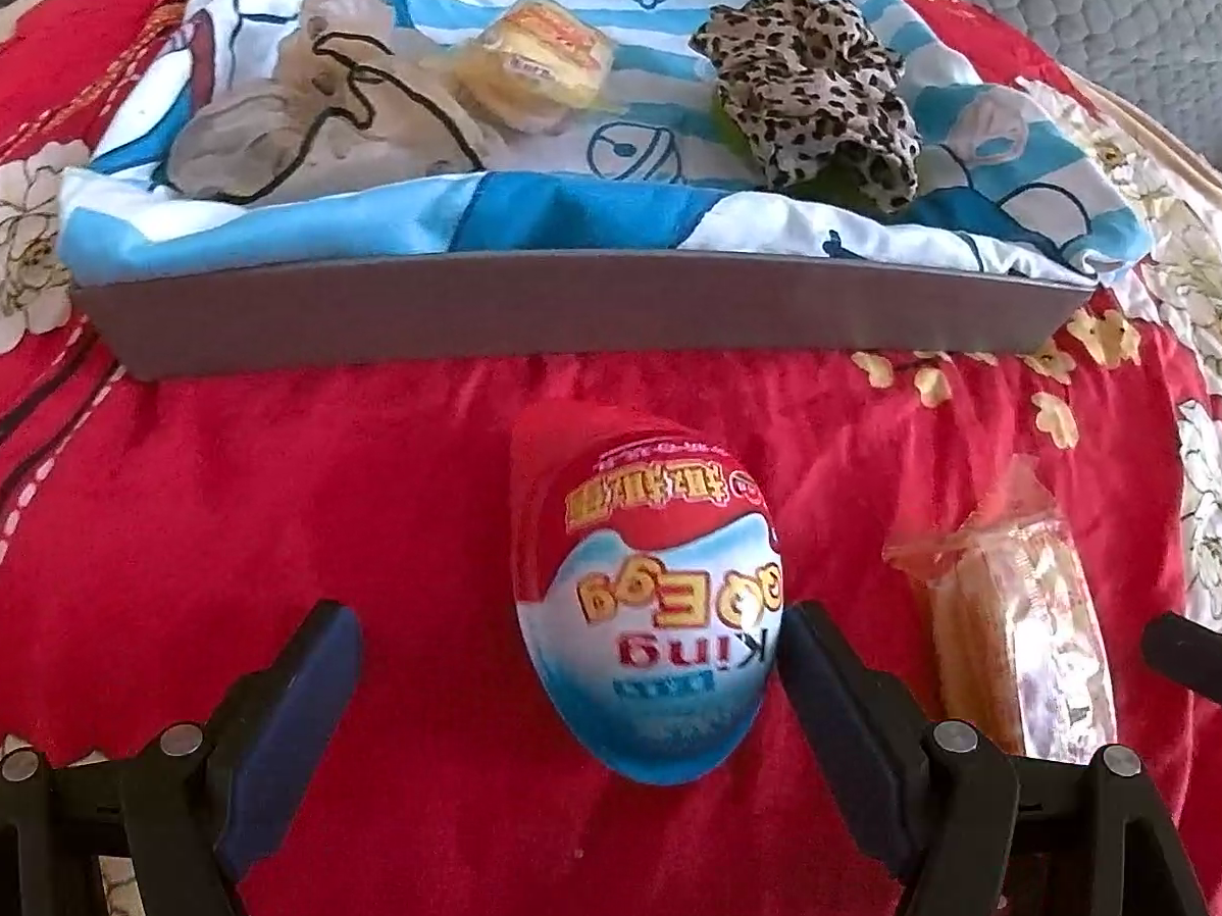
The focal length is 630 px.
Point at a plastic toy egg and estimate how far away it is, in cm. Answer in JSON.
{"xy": [644, 548], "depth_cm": 9.7}
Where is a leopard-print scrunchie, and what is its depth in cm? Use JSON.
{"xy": [808, 83], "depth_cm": 15.1}
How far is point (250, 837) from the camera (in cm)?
6.0
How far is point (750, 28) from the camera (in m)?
0.18
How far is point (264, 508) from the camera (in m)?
0.13
